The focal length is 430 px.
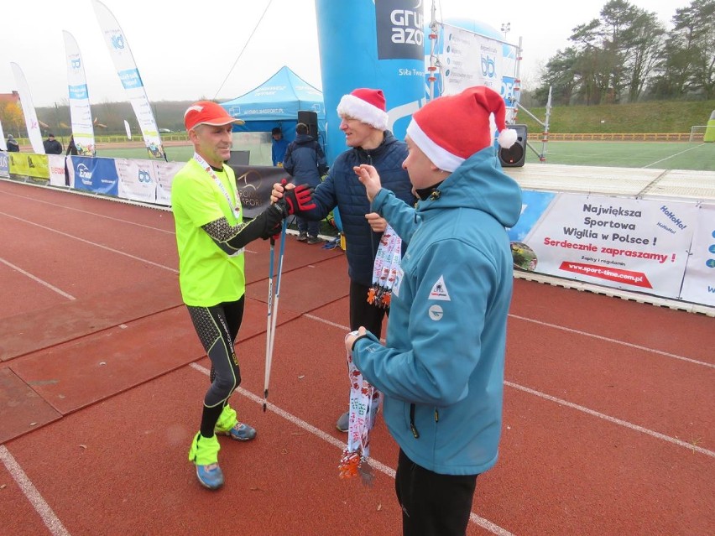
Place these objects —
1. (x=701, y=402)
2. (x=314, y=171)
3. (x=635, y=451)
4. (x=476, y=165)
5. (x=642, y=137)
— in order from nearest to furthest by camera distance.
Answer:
(x=476, y=165) → (x=635, y=451) → (x=701, y=402) → (x=314, y=171) → (x=642, y=137)

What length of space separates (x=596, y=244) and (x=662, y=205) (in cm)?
93

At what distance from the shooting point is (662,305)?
18.7ft

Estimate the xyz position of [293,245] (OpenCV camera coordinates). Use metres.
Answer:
(-1.30, -0.46, 8.77)

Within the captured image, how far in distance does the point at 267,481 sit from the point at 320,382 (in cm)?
121

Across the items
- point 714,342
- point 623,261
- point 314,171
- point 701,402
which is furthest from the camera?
point 314,171

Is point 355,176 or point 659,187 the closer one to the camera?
point 355,176

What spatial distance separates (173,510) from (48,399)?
1.89 metres

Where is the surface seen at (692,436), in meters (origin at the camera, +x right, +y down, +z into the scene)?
(2.57, 1.29, 3.31)

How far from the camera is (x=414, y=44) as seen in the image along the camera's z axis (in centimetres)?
725

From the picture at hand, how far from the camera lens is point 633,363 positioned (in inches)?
171

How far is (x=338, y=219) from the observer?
795 centimetres

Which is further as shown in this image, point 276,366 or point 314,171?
point 314,171

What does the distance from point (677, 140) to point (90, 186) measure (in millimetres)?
43520

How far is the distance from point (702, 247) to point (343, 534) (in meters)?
5.63

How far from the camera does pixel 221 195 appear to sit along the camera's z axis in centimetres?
254

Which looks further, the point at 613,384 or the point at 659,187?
the point at 659,187

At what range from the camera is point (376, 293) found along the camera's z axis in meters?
2.71

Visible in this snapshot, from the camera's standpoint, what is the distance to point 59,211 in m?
12.4

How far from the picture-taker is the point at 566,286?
20.9 feet

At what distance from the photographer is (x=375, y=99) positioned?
273 centimetres

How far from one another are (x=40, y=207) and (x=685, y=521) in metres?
16.0

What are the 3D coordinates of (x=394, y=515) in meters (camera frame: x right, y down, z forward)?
(0.23, 1.51, 2.63)
